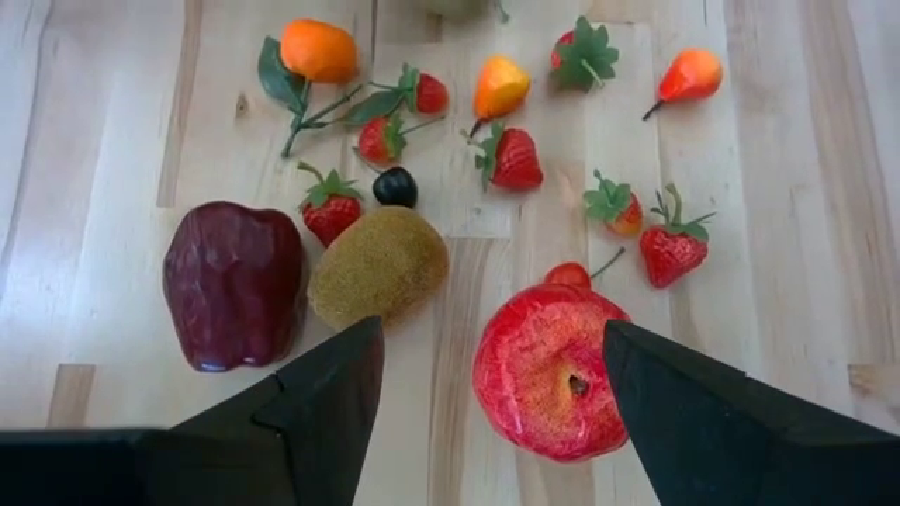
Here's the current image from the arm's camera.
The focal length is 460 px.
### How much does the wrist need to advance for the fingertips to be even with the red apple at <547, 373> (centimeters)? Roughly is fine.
6 centimeters ahead.

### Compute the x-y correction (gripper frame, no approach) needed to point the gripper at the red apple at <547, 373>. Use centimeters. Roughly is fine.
Shift 3 centimeters to the right and 5 centimeters down.

